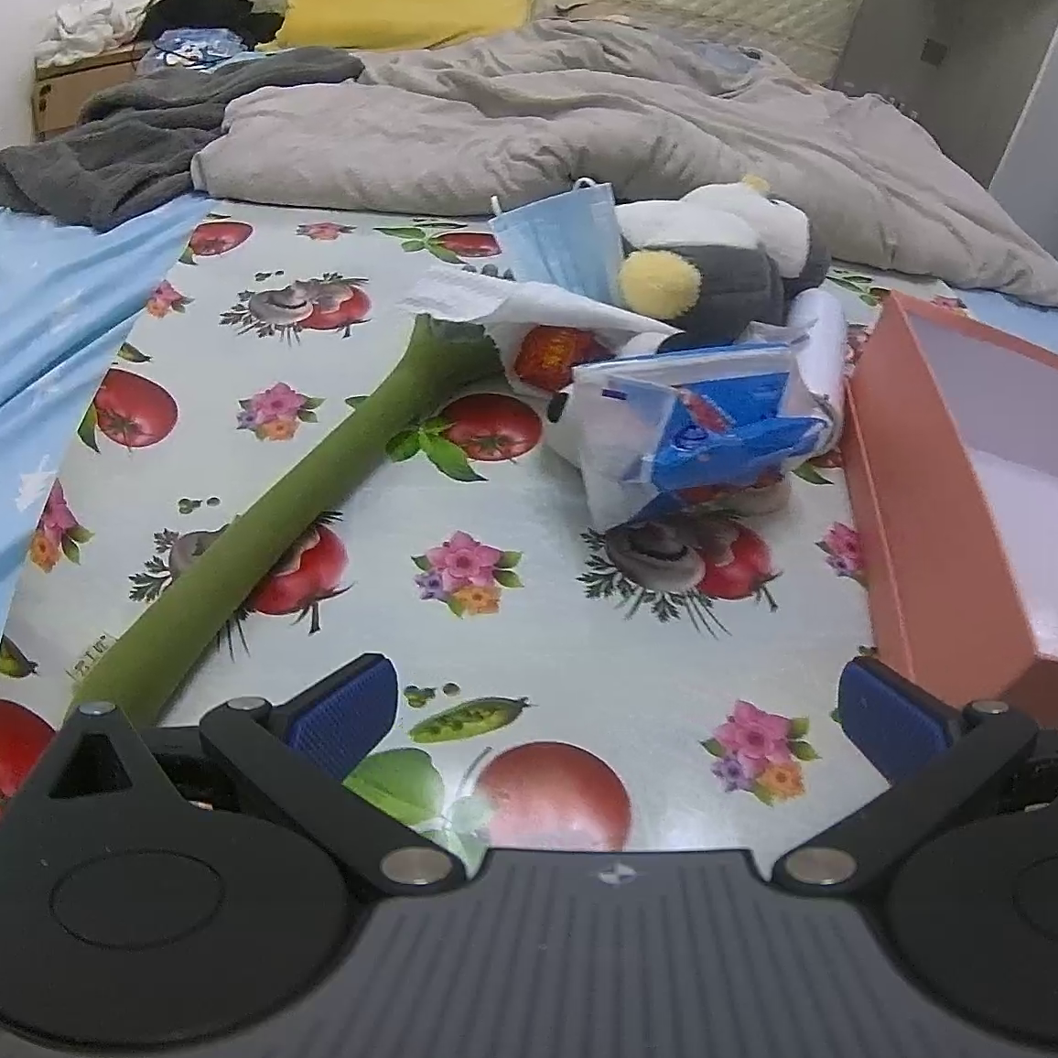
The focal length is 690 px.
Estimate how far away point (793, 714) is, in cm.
34.0
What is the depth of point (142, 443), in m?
0.356
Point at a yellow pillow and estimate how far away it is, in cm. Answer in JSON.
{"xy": [340, 5], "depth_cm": 124.7}
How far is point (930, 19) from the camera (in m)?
1.669
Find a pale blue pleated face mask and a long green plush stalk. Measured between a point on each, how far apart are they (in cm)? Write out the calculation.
Pale blue pleated face mask: at (564, 240), depth ≈ 47.7 cm
Long green plush stalk: at (167, 641), depth ≈ 26.2 cm
Offset across the image ≈ 30.7 cm
Depth offset = 47.7 - 26.2 = 21.5 cm
Total distance = sqrt(offset across the image^2 + depth offset^2) = sqrt(30.7^2 + 21.5^2) = 37.5 cm
